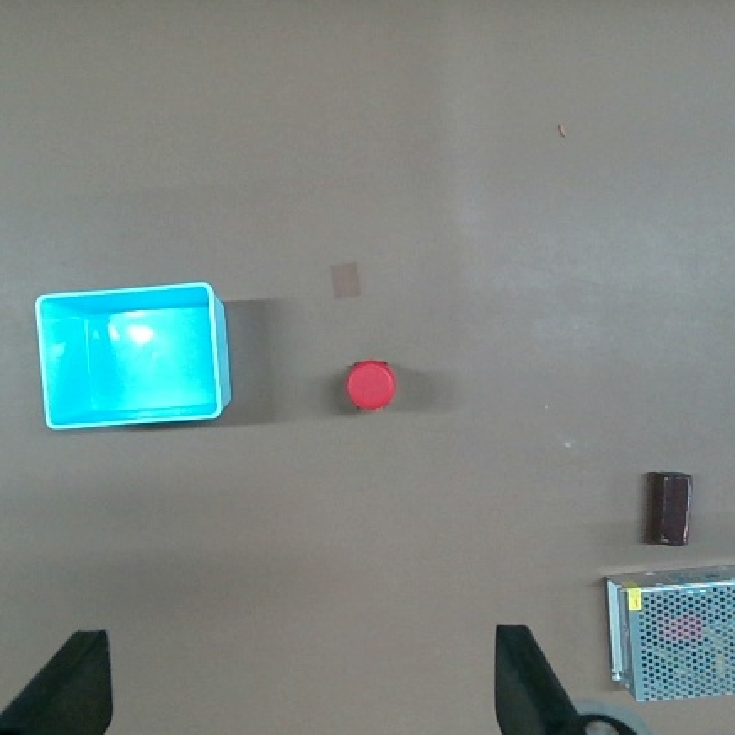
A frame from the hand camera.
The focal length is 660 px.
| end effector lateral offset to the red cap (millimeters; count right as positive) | 27 |
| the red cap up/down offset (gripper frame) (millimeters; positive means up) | 43 |
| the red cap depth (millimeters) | 511 |
